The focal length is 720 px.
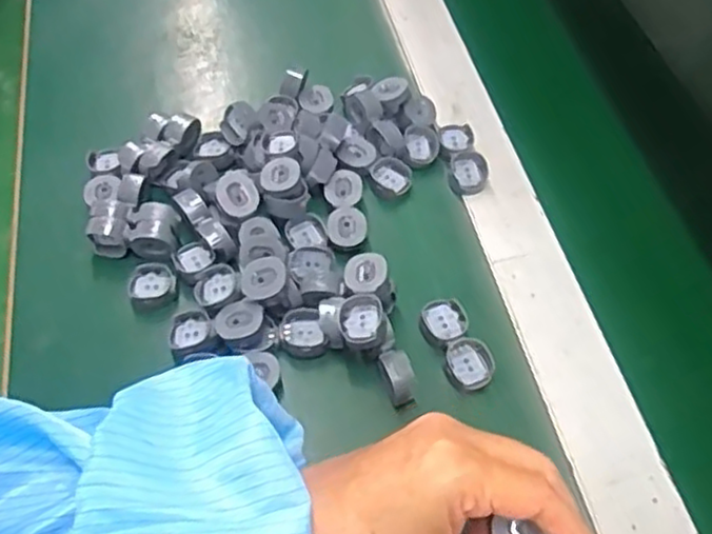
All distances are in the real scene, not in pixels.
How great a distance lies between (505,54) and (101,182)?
1.077 meters

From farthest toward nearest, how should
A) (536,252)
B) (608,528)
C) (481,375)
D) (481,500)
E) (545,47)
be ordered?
(545,47)
(536,252)
(481,375)
(608,528)
(481,500)

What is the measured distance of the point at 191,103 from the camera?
1.757ft

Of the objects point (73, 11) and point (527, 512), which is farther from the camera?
point (73, 11)

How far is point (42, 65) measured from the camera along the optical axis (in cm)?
55.4

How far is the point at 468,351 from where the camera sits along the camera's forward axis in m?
0.415

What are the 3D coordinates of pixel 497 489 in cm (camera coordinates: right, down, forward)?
(5.5, 8.6, 28.4)

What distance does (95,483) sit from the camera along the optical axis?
28.6 cm

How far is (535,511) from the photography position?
11.44 inches

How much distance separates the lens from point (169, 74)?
55.7 cm

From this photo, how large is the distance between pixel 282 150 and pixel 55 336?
0.182 meters

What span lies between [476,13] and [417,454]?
124.6cm

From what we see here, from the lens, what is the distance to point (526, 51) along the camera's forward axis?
137.9 cm

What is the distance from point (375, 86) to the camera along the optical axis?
0.514 m

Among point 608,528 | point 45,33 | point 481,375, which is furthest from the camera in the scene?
point 45,33

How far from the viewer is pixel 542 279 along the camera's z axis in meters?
0.453

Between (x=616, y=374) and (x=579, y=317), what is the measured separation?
4.0 centimetres

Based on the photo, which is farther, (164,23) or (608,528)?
(164,23)

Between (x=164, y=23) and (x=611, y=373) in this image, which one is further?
(x=164, y=23)

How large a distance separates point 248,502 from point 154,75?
380mm

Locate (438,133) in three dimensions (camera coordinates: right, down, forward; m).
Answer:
(0.058, -0.095, 0.512)

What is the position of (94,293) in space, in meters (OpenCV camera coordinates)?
(-0.163, 0.016, 0.445)

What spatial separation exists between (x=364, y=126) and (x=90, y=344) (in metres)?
0.238
